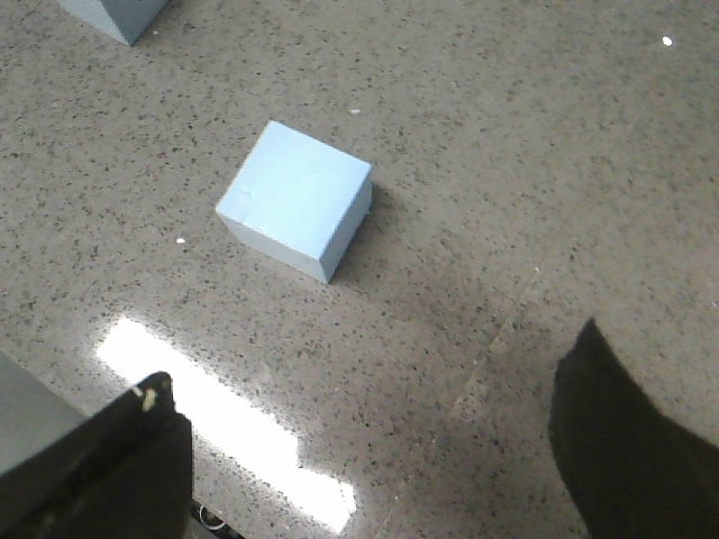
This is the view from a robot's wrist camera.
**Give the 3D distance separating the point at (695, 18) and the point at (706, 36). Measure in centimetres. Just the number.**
1.5

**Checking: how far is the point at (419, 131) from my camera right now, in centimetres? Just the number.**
35.6

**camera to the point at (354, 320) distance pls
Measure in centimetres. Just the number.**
32.6

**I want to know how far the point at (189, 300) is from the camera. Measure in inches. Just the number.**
13.0

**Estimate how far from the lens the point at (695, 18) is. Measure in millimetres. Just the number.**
373

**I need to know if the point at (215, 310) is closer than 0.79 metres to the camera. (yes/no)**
Yes

